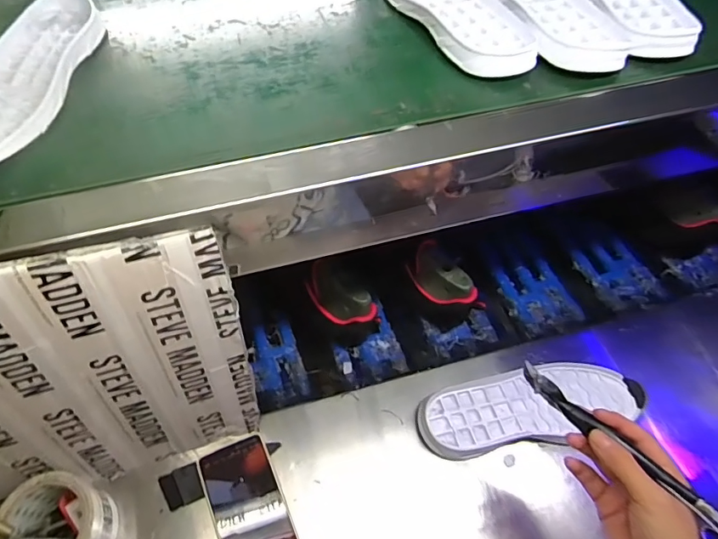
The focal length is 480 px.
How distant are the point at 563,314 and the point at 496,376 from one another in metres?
0.188

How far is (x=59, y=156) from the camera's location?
358mm

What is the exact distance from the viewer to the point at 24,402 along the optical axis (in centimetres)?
38.7

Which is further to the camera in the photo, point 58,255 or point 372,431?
point 372,431

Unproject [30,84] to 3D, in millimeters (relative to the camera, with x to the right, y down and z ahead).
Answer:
(-292, -164, 389)

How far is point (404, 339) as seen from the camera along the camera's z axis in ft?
2.940

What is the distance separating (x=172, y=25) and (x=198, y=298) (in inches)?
11.78

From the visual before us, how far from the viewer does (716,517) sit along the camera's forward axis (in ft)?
1.309

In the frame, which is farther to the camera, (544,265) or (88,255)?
(544,265)

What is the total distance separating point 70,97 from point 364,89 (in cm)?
26.3

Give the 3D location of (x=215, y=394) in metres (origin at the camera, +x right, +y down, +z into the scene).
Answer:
(-0.150, 0.130, 0.484)

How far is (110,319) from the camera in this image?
35.7 centimetres

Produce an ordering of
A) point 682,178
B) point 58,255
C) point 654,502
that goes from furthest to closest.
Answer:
point 682,178 → point 654,502 → point 58,255

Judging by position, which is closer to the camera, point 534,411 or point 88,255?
point 88,255

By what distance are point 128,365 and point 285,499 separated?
25.3 cm

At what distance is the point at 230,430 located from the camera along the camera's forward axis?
55.4 cm

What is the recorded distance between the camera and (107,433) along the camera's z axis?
0.469 m

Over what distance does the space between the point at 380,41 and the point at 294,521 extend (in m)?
0.516

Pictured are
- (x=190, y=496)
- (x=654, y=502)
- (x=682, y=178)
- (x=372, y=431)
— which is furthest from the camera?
(x=682, y=178)

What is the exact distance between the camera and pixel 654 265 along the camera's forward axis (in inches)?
32.70

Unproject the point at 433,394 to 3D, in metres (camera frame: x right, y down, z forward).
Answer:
(0.091, 0.155, 0.617)

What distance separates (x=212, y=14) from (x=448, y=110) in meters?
0.273

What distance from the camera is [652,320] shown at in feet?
2.521
